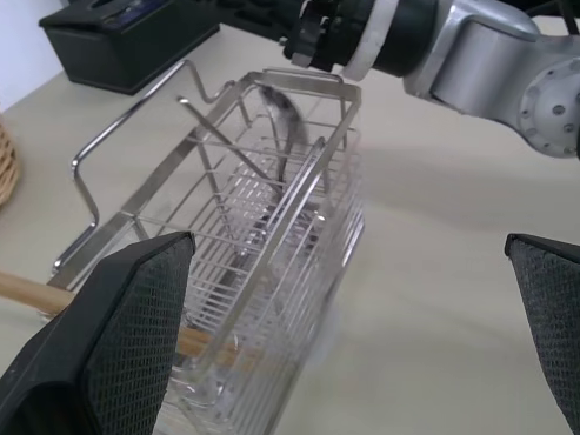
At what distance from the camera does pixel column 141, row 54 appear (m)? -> Approx. 0.603 metres
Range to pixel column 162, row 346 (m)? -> Approx. 0.085 metres
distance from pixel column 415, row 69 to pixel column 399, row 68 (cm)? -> Approx. 0.9 centimetres
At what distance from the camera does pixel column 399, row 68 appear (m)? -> Approx. 0.239 metres
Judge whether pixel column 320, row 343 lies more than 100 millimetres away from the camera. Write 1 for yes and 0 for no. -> 1
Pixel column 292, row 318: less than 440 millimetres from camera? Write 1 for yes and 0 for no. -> 1
